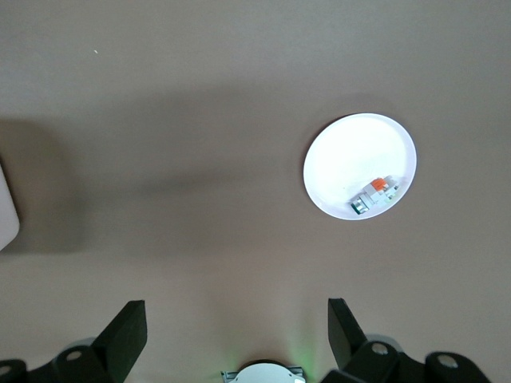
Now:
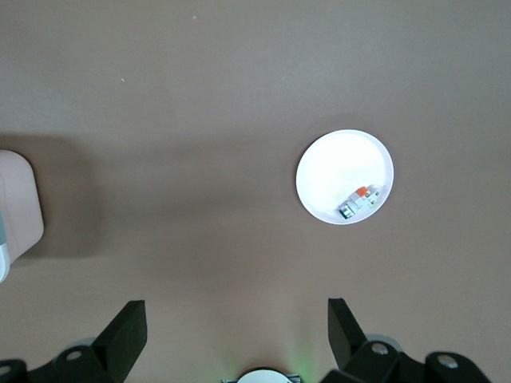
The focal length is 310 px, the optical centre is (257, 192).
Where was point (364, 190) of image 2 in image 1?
[381, 182]
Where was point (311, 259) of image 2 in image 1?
[318, 255]
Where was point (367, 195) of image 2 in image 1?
[385, 189]
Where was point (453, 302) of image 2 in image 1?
[467, 297]
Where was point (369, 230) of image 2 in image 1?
[383, 224]
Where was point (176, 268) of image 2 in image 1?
[169, 264]
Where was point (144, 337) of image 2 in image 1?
on the gripper
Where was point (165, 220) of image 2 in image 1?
[155, 214]
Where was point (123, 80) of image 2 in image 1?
[96, 51]
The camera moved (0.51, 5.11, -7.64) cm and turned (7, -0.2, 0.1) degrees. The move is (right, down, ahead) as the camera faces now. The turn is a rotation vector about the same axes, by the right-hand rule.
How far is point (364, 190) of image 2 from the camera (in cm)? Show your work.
In image 1: (381, 182)
Lens distortion: small
Corrected for the turn = (381, 182) rotated by (-7, 0.2, -0.1) degrees = (383, 220)
Disparity in y = 220 - 190 = 30 px
Pixels from centre = 220 - 192 = 28 px
Depth = (focal length * move down - pixels from centre * move ahead) / disparity = (310 * 5.11 - 28 * (-7.64)) / 30 = (1584.1 - (-213.92)) / 30 = 1798.02 / 30 = 59.9 cm
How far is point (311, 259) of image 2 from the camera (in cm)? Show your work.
In image 1: (318, 255)
Lens distortion: small
Corrected for the turn = (318, 255) rotated by (-7, 0.2, -0.1) degrees = (321, 296)
Disparity in y = 296 - 259 = 37 px
Pixels from centre = 296 - 192 = 104 px
Depth = (focal length * move down - pixels from centre * move ahead) / disparity = (310 * 5.11 - 104 * (-7.64)) / 37 = (1584.1 - (-794.56)) / 37 = 2378.66 / 37 = 64.3 cm
